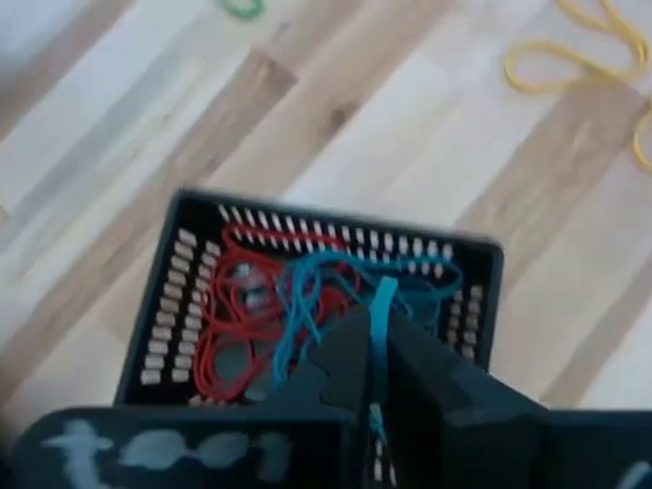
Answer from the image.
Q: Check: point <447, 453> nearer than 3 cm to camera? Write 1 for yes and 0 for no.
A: 0
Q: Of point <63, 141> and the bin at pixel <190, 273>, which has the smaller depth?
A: The nearer one is the bin at pixel <190, 273>.
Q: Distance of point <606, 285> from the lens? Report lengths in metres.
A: It's roughly 0.231 m from the lens.
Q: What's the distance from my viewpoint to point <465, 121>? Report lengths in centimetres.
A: Depth: 25.9 cm.
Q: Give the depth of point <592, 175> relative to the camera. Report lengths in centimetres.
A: Roughly 24.4 cm.
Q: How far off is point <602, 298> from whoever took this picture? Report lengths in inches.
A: Approximately 9.0 in.
